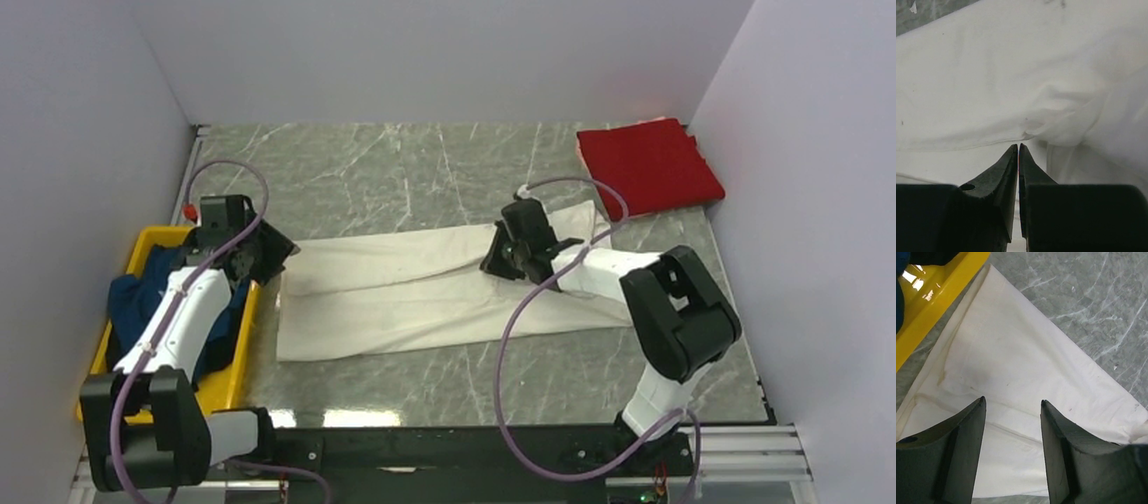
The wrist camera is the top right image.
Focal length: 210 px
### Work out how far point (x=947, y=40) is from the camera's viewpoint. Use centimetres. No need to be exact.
18 centimetres

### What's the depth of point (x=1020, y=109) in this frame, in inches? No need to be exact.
6 inches

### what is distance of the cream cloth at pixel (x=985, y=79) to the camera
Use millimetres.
166 millimetres

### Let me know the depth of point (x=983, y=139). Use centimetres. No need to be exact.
19 centimetres

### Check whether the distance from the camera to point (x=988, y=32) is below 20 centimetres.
yes

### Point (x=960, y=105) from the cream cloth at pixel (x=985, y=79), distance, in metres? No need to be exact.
0.04 metres

